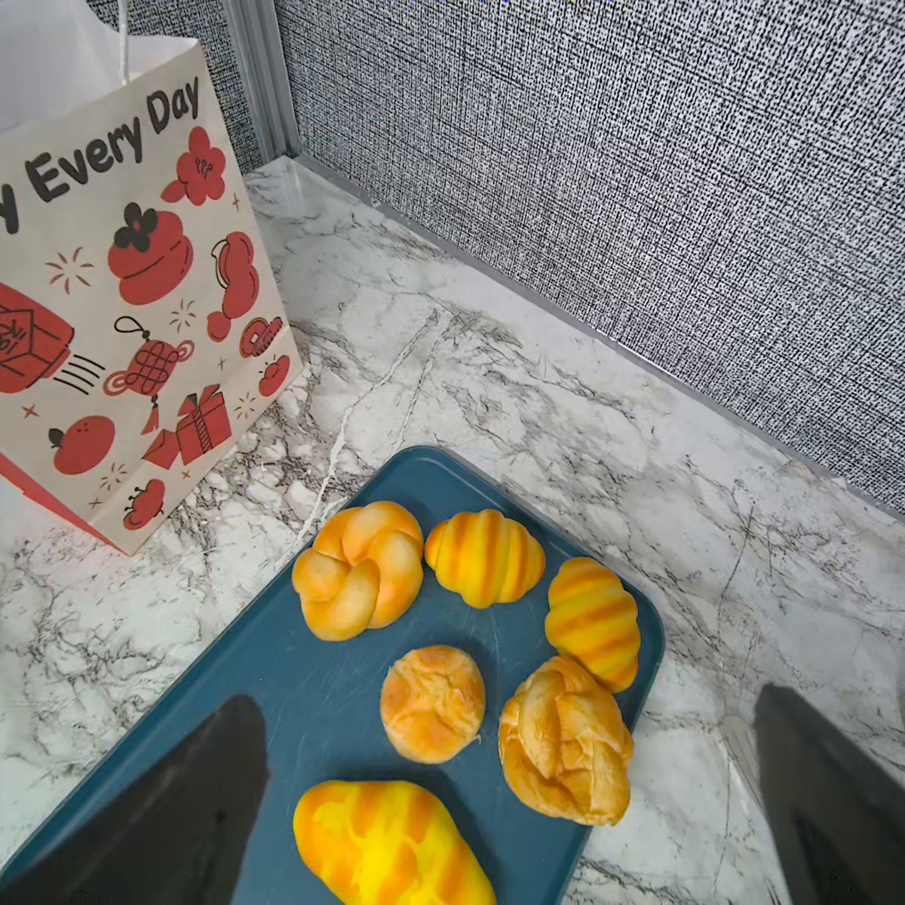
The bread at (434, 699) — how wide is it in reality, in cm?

6.6 cm

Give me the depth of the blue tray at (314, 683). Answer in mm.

353 mm

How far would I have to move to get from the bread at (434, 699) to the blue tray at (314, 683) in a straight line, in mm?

94 mm

